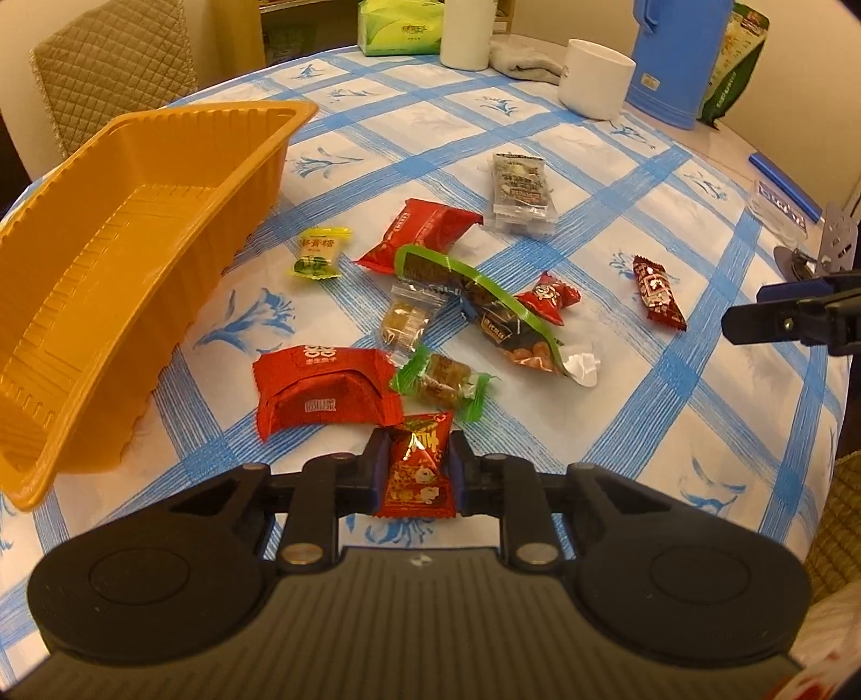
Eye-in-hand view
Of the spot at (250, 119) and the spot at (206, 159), the spot at (250, 119) is higher.
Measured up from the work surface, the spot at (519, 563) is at 10.2 cm.
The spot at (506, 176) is 2.1 cm above the work surface.
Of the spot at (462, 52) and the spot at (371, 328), the spot at (462, 52) is higher.
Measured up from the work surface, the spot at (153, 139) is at 4.5 cm.
